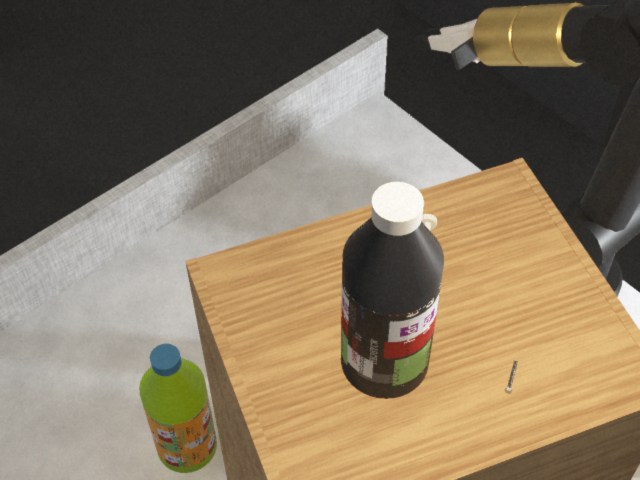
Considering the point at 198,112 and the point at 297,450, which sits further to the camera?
the point at 198,112

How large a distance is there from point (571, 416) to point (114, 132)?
2.195 meters

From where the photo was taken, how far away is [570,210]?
1.157 metres

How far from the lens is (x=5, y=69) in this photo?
288.7cm

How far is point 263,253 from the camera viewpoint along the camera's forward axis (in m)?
0.792

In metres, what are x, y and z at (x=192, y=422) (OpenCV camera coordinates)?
(-0.133, 0.190, 1.054)

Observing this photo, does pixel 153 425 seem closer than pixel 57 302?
Yes

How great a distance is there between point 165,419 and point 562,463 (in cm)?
45.2

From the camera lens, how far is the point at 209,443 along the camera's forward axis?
1119mm

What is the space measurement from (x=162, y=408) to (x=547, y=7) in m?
0.583

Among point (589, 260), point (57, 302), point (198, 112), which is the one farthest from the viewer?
point (198, 112)

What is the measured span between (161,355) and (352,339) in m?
0.379

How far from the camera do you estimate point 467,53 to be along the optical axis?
3.750ft

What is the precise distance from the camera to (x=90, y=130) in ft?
8.985

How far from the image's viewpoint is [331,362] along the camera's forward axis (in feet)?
2.401

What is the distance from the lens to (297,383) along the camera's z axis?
0.721 metres

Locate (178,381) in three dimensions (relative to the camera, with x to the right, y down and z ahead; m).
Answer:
(-0.142, 0.142, 1.017)
